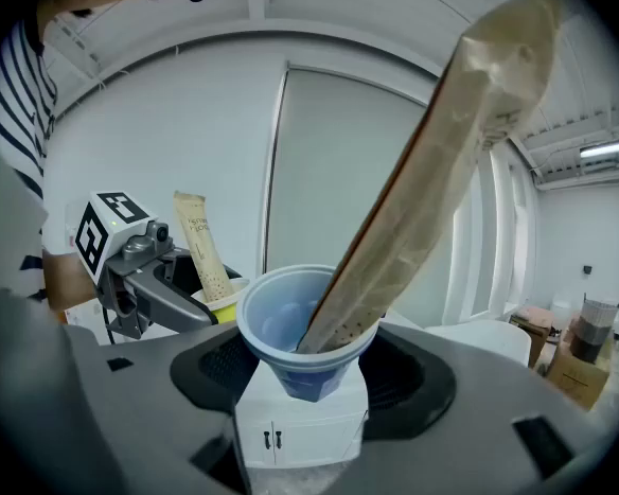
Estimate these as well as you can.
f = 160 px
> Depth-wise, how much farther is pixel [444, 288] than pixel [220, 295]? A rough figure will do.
97 centimeters
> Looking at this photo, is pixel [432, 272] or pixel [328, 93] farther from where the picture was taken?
pixel [432, 272]
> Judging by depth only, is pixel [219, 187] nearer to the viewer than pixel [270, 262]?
yes
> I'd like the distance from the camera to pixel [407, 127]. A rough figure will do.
101 centimeters
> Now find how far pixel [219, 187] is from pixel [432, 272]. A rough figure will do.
158 centimeters
